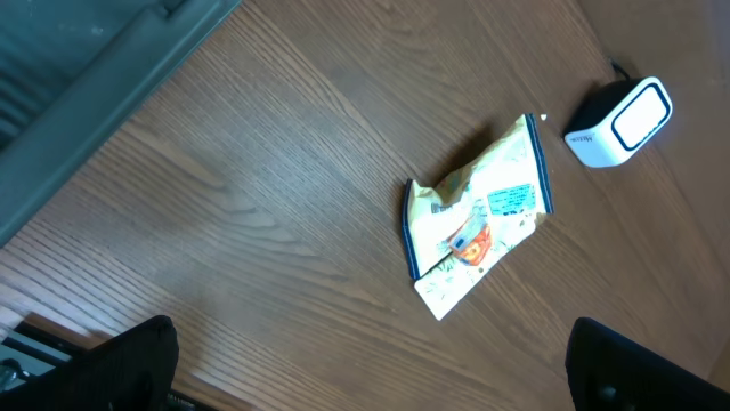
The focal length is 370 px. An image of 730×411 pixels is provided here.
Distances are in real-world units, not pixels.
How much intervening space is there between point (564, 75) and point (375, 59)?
12.62 inches

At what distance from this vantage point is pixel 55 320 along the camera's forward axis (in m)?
0.341

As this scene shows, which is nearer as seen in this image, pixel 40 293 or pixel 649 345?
pixel 40 293

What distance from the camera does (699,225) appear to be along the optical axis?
0.783 meters

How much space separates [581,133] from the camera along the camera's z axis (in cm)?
55.5

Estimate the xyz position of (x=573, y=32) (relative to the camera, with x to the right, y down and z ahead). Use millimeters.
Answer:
(316, -267, 563)

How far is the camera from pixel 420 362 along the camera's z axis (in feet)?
1.712

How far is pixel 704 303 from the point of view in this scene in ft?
2.730

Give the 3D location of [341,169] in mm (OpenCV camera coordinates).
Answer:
(-30, -44, 438)

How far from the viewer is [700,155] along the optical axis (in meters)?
0.731

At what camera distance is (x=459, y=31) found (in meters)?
0.480

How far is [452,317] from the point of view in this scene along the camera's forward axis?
1.756 feet

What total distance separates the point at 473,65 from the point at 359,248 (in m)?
0.287

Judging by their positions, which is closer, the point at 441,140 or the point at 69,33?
the point at 69,33

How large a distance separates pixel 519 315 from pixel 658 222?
14.94 inches

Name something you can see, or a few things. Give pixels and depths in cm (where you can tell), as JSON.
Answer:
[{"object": "grey mesh basket", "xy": [92, 69]}, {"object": "white barcode scanner", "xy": [618, 119], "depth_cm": 53.1}]

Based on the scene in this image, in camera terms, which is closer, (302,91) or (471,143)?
(302,91)

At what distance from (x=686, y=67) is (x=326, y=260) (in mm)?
743
